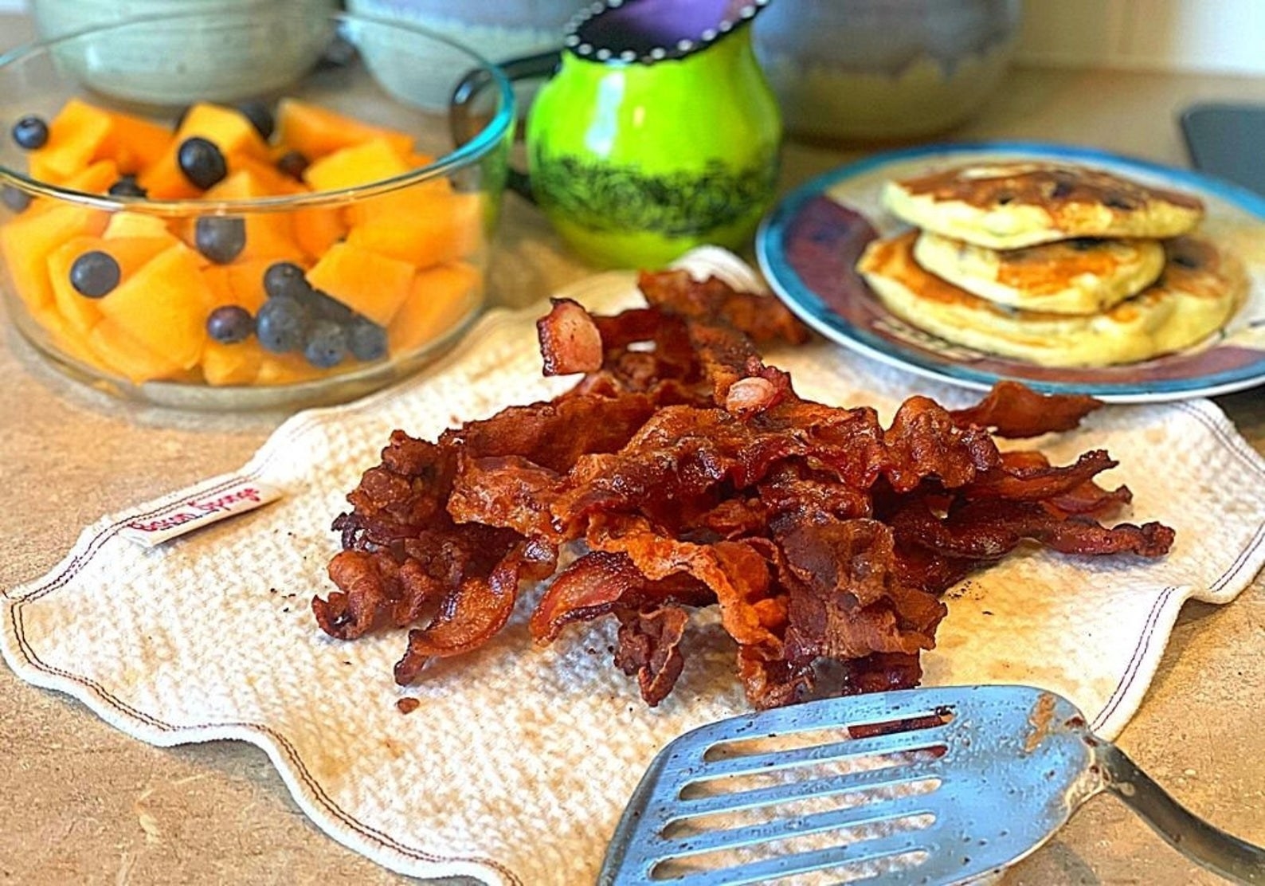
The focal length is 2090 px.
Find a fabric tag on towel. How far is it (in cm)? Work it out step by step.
Location: (197, 509)
Edges: (120, 535), (276, 486)
Apparent span = √((276 − 120)² + (535 − 486)²) = 164 px
Physical span ≈ 5.2 cm
Depth = focal length × physical span / apparent span = 2090 × 5.2 / 164 = 66.3 cm
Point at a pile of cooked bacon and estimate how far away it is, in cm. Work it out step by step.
Location: (711, 507)
Edges: (338, 519), (1129, 494)
Apparent span = √((1129 − 338)² + (519 − 494)²) = 791 px
Physical span ≈ 23.9 cm
Depth = focal length × physical span / apparent span = 2090 × 23.9 / 791 = 63.1 cm
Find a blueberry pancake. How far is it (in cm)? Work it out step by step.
Location: (1065, 337)
Edges: (879, 299), (1232, 310)
Apparent span = √((1232 − 879)² + (310 − 299)²) = 353 px
Physical span ≈ 12.7 cm
Depth = focal length × physical span / apparent span = 2090 × 12.7 / 353 = 75.2 cm
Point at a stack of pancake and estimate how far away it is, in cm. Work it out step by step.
Location: (1050, 264)
Edges: (871, 245), (1243, 288)
Apparent span = √((1243 − 871)² + (288 − 245)²) = 374 px
Physical span ≈ 13.5 cm
Depth = focal length × physical span / apparent span = 2090 × 13.5 / 374 = 75.4 cm
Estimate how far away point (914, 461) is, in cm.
63.3
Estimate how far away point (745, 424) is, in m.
0.643
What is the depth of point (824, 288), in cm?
78.7
